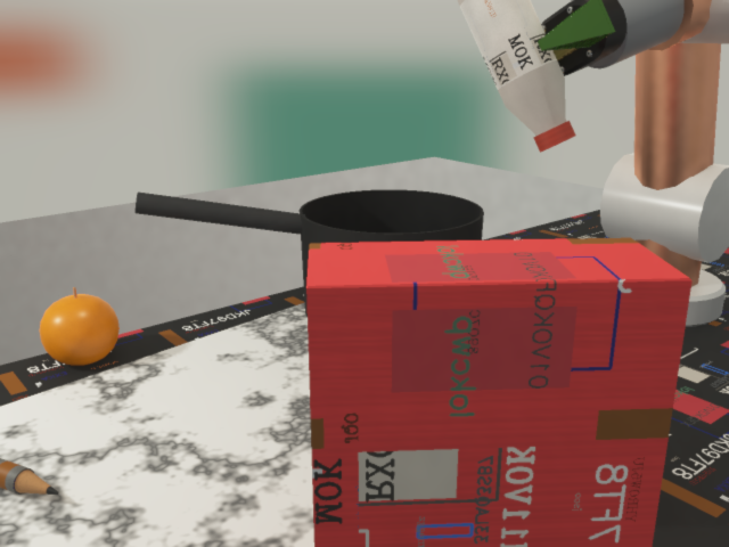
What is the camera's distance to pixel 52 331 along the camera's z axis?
65.8cm

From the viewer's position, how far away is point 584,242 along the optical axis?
34.3 centimetres

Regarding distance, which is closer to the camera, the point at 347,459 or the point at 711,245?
the point at 347,459

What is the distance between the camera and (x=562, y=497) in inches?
12.75

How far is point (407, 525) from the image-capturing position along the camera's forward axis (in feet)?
1.06

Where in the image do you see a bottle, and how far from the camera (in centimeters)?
(521, 66), 54.5 centimeters

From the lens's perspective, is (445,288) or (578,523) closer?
(445,288)

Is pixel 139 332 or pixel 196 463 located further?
pixel 139 332

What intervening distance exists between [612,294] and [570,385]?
4.3cm

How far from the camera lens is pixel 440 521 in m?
0.33

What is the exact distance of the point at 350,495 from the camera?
0.32m

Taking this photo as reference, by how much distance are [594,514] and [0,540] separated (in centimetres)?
36.0

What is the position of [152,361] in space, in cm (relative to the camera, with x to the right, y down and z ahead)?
(-20.4, 8.5, 69.7)

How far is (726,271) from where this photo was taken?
3.114ft

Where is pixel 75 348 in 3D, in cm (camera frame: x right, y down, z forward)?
(-26.2, 6.8, 66.0)

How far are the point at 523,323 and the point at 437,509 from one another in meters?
0.09

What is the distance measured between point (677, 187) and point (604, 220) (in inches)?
3.47

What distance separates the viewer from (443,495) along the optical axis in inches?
12.61
